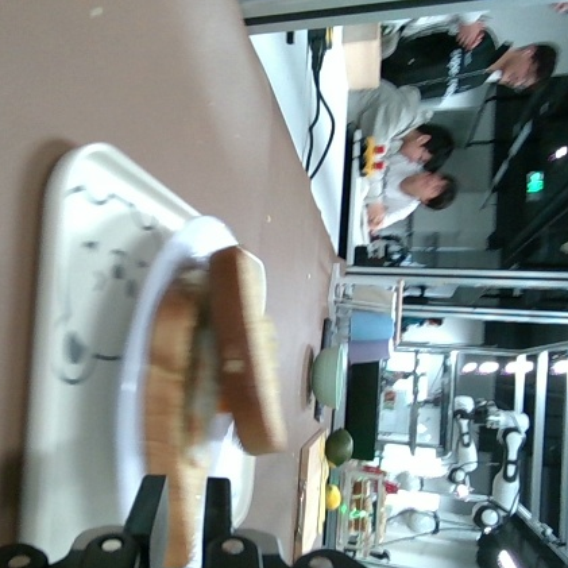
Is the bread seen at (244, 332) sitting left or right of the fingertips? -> Right.
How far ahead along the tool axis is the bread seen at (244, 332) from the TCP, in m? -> 0.091 meters.
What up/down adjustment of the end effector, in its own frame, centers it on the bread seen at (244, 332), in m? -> Up by 0.053 meters.
